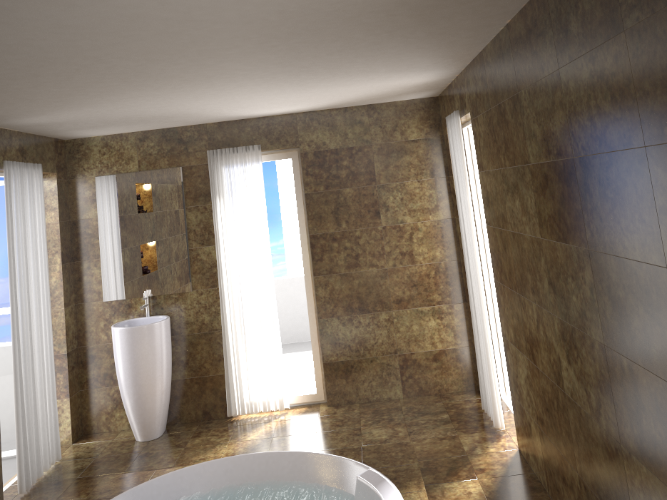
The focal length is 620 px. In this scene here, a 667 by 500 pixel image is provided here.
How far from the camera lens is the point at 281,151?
5.49m

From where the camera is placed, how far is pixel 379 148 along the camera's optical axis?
5.35 m

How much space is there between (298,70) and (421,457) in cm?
263

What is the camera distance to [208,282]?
18.0 ft

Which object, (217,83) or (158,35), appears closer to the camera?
(158,35)

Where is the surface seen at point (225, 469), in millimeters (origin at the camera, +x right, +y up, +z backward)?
(-667, -1313, -4169)

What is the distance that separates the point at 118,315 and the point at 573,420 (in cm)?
385

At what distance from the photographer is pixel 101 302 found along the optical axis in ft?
18.1

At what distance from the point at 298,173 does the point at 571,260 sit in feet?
10.5

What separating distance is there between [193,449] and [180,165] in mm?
2238

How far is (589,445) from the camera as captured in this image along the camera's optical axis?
9.43ft

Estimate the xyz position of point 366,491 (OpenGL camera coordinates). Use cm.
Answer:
(17, -125, -365)

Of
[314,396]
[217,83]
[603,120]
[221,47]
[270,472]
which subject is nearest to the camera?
[603,120]

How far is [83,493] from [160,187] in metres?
2.30

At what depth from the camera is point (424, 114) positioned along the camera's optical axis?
5317 millimetres

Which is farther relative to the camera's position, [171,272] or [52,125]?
[171,272]

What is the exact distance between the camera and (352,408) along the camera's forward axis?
5.46m

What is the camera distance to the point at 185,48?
8.97 feet

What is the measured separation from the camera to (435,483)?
401 cm

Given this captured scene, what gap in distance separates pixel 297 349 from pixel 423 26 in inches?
216

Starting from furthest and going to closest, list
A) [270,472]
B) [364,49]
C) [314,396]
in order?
[314,396] > [270,472] > [364,49]

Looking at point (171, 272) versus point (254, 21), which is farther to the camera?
point (171, 272)

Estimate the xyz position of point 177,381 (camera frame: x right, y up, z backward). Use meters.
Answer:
(-1.32, -1.08, -5.57)
